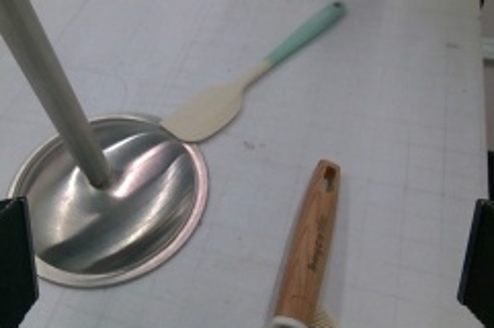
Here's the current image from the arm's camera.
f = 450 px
With left and right reversed by mistake, which of the mint-handled spatula located at 210,109 or the wooden handle located at 312,226 would be picked as 'the one on the right'?
=> the mint-handled spatula
On a slide of this picture viewed from its printed side, which way from the wooden handle located at 312,226 is the mint-handled spatula located at 210,109, right or left?
=> left
